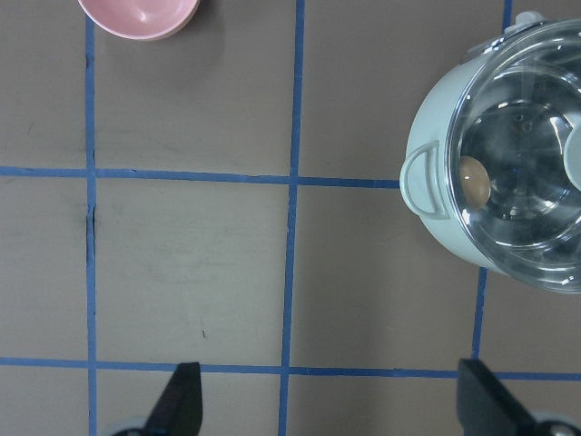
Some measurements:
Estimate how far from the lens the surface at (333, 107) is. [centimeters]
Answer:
It's roughly 49.7 centimeters from the lens.
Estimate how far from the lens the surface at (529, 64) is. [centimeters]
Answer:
It's roughly 42.5 centimeters from the lens.
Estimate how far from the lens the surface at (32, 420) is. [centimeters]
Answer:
It's roughly 52.9 centimeters from the lens.
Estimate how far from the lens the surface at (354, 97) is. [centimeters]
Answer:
It's roughly 49.6 centimeters from the lens.
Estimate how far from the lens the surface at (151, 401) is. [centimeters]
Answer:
It's roughly 53.0 centimeters from the lens.
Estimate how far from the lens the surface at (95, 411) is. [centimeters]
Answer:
It's roughly 52.9 centimeters from the lens.
